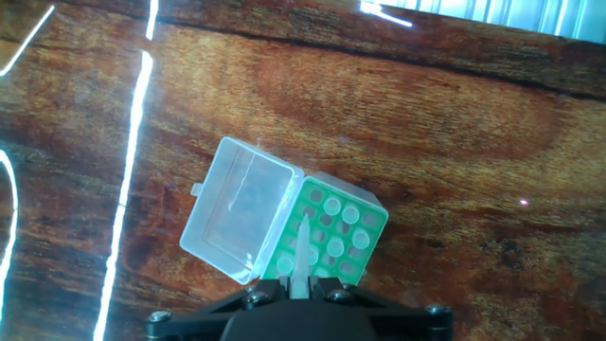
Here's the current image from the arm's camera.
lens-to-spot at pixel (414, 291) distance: 53.1cm.
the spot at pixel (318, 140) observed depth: 52.6cm.
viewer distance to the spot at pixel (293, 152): 52.9cm.
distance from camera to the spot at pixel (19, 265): 56.8cm.
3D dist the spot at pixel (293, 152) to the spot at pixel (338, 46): 13.9cm.
